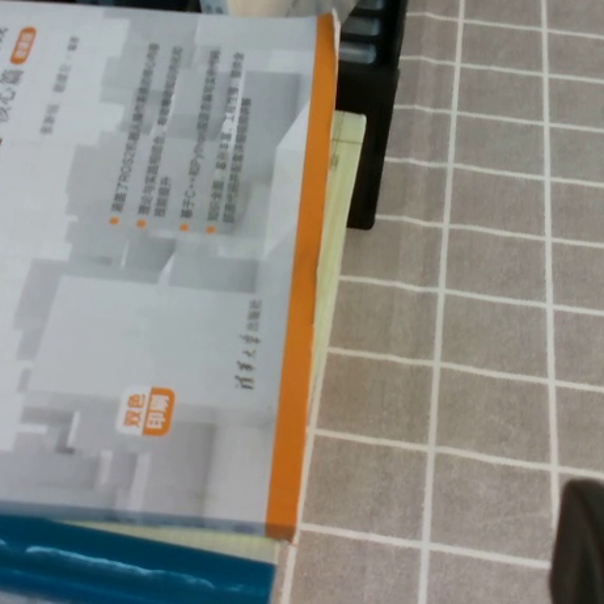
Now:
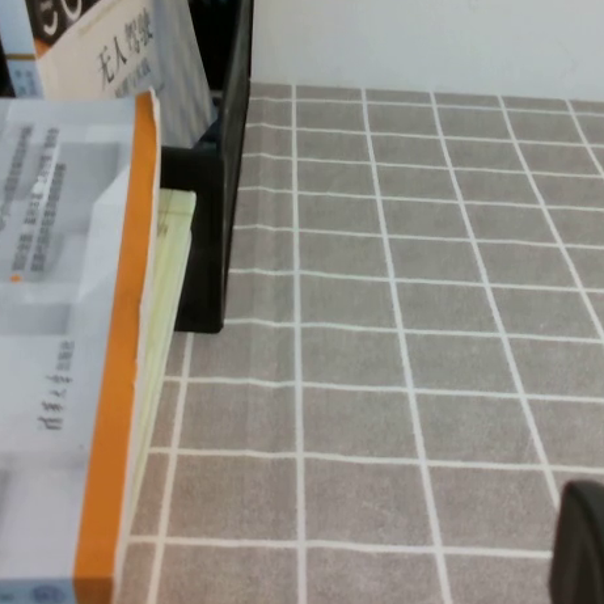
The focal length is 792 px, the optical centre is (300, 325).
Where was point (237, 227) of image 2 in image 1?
[396, 106]
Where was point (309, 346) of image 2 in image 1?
[455, 250]
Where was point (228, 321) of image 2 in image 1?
[380, 217]
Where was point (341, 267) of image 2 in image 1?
[496, 161]
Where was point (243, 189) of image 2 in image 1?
[404, 58]
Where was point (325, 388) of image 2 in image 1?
[466, 297]
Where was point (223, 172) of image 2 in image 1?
[394, 93]
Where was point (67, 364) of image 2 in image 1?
[256, 325]
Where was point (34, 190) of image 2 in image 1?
[223, 129]
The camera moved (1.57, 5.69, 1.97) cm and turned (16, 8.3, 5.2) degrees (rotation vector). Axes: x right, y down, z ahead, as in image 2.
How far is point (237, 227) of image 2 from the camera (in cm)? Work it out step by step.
In image 1: (396, 106)
Lens distortion: small
Corrected for the turn = (396, 106) rotated by (-16, -8.3, -5.2) degrees = (269, 331)
Disparity in y = 331 - 227 = 104 px
Pixels from centre = 331 - 325 = 6 px
Depth = (focal length * move down - pixels from centre * move ahead) / disparity = (792 * 5.69 - 6 * 1.97) / 104 = (4506.48 - 11.82) / 104 = 4494.66 / 104 = 43.2 cm
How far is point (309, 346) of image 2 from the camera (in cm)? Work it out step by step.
In image 1: (455, 250)
Lens distortion: small
Corrected for the turn = (455, 250) rotated by (-16, -8.3, -5.2) degrees = (342, 464)
Disparity in y = 464 - 346 = 118 px
Pixels from centre = 464 - 325 = 139 px
Depth = (focal length * move down - pixels from centre * move ahead) / disparity = (792 * 5.69 - 139 * 1.97) / 118 = (4506.48 - 273.83) / 118 = 4232.65 / 118 = 35.9 cm
